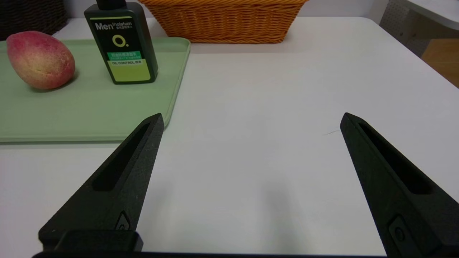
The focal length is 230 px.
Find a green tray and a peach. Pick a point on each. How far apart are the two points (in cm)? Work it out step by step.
Green tray: at (93, 110), depth ≈ 29.9 cm
Peach: at (42, 61), depth ≈ 30.2 cm
Difference in the image plane ≈ 9.5 cm
Depth difference = 30.2 − 29.9 = 0.3 cm
Distance = √(difference in the image plane² + depth difference²) = √(9.5² + 0.3²) = 9.5 cm
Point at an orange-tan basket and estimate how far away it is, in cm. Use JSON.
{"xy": [203, 20], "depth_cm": 40.7}
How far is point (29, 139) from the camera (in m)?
0.256
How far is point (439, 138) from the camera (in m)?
0.258
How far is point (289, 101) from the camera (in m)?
0.311
